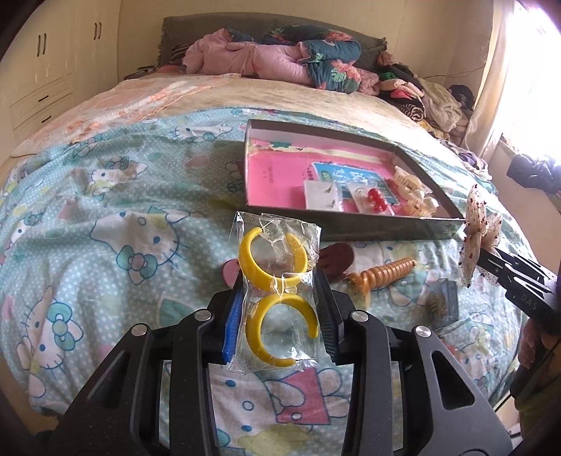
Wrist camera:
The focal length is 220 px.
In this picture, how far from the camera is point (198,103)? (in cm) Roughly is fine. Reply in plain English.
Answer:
Close to 49 cm.
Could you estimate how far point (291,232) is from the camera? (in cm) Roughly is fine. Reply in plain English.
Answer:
I'd say 12 cm.
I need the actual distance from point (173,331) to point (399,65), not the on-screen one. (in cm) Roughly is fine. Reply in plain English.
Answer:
Around 231 cm, point to point.
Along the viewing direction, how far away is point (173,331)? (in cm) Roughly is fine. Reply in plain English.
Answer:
Somewhere near 7 cm.
